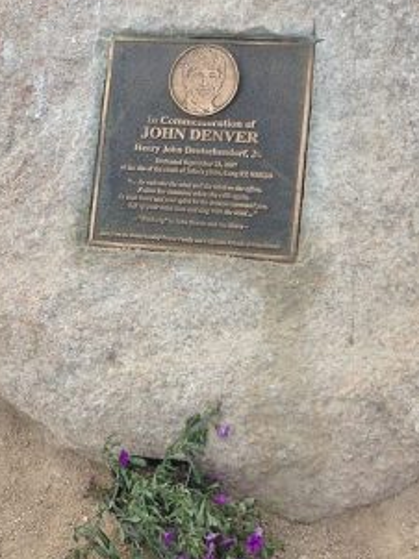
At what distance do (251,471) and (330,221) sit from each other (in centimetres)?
71

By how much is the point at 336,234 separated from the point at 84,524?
3.62 feet

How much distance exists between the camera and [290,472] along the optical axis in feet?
9.08

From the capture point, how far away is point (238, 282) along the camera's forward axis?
2.79 meters

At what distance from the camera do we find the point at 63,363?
9.45 feet

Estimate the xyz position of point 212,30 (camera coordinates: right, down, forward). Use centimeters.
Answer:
(1, -73, 290)

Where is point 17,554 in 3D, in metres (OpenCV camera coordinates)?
(-0.55, 0.79, 3.00)

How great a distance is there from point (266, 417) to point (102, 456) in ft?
1.62

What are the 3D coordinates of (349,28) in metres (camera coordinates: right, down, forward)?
(0.39, -0.70, 2.75)

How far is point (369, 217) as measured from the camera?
271cm

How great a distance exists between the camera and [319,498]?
2.81 metres

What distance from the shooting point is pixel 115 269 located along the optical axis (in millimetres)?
2901

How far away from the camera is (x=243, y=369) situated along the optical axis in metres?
2.73

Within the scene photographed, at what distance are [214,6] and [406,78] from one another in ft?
2.04

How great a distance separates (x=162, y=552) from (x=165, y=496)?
0.47 feet

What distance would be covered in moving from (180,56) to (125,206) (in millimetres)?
469

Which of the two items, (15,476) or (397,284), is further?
(15,476)

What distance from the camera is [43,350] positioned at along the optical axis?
2905mm

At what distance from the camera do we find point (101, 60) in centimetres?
300
